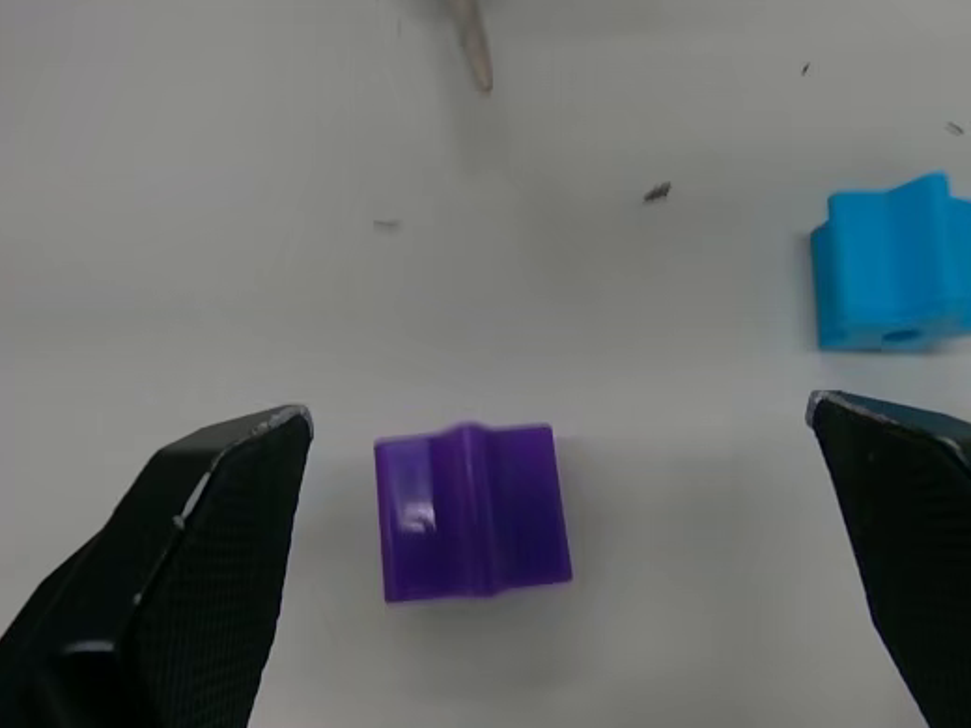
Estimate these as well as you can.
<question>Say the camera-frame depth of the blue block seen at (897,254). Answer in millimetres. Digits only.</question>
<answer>158</answer>
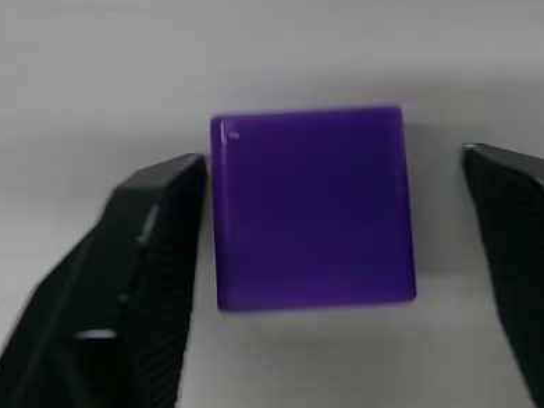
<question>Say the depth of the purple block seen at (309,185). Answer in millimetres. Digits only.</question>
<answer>85</answer>
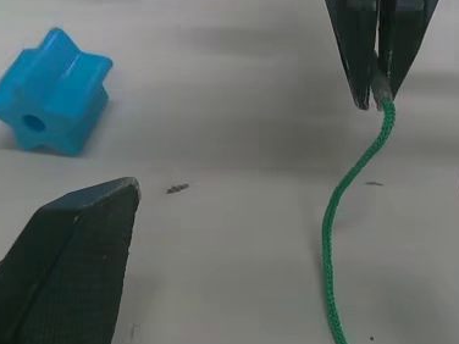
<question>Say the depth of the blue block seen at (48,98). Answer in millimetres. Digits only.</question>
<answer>138</answer>
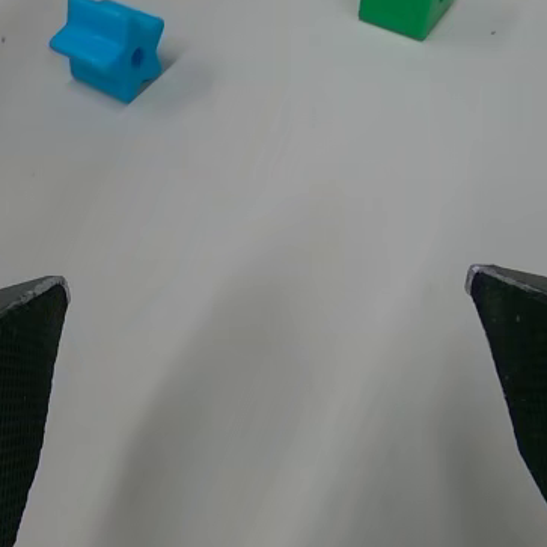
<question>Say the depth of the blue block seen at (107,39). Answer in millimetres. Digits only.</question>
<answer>204</answer>
